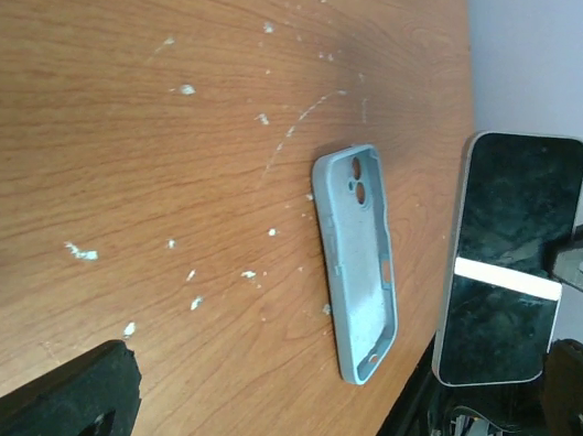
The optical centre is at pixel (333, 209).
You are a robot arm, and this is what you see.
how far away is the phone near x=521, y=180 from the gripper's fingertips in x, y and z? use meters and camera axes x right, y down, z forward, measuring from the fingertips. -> (0.098, -0.050, 0.132)
